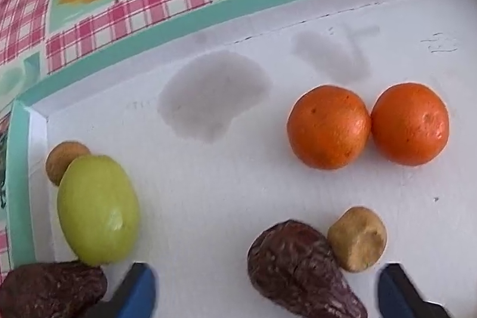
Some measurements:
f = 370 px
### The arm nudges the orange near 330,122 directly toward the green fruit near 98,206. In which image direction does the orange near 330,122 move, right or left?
left

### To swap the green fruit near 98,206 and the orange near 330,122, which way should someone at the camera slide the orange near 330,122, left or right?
left

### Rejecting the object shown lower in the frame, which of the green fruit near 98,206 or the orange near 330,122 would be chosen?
the orange

